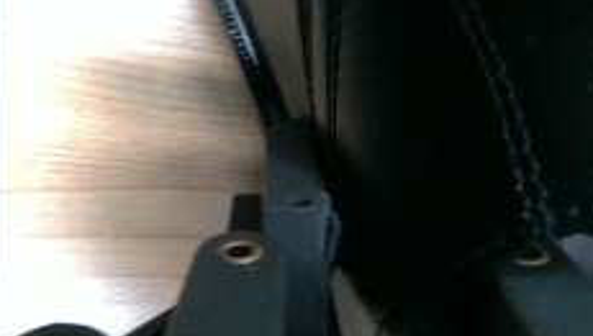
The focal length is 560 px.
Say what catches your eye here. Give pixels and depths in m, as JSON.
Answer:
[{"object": "shoe", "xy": [566, 70], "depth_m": 0.059}]

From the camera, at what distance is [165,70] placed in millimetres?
141

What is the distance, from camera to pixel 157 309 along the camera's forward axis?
154mm

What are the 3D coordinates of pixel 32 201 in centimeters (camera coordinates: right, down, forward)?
(-6.7, 0.8, 13.9)

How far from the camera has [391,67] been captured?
0.244 feet

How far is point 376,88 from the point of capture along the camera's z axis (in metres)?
0.08

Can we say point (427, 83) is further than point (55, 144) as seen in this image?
No

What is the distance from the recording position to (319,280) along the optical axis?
0.09 meters

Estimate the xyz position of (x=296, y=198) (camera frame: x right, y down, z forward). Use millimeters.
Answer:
(0, 5, 87)

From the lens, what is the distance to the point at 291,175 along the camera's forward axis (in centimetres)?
9.3

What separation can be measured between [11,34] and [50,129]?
0.078 ft

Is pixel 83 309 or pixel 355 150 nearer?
pixel 355 150

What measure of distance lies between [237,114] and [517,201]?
0.308 feet

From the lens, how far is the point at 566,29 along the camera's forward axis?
5.8cm

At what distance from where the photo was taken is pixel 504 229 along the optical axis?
2.64 inches

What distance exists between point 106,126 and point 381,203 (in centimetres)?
8.5

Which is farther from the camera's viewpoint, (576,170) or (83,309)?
(83,309)

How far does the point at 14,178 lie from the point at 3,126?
1.3 centimetres
